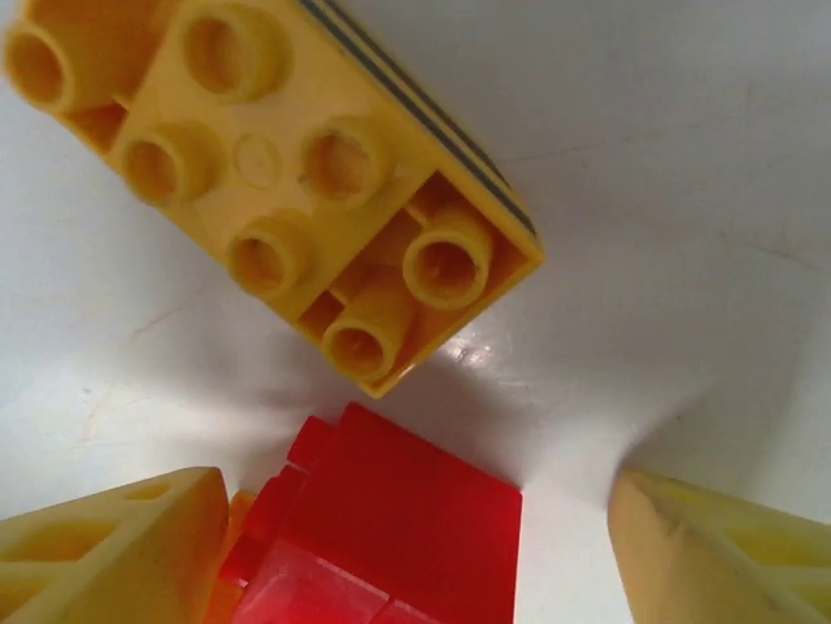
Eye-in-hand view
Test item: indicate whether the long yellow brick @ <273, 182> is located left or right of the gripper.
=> From what I can see, left.
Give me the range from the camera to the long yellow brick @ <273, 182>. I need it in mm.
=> It's 59 millimetres away.
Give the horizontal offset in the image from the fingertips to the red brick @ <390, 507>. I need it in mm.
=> Approximately 5 millimetres to the left.
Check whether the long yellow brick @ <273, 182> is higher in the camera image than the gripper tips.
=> Yes.
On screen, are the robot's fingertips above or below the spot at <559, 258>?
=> The robot's fingertips appear below the spot at <559, 258> in the photo.
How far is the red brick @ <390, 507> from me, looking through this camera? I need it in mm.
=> Depth: 83 millimetres.
